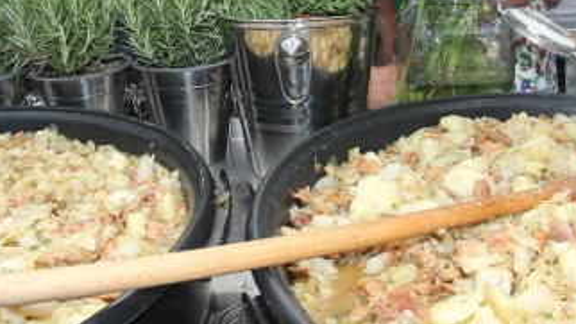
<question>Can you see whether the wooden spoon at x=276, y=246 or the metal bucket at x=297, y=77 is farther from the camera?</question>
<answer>The metal bucket</answer>
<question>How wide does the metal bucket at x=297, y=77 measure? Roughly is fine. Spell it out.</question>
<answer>Twenty-three centimetres</answer>
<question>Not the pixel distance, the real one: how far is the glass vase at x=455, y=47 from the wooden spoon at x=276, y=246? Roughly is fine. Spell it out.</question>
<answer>Fifty-five centimetres</answer>
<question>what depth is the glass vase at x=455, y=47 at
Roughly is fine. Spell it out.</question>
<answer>One hundred thirty centimetres</answer>
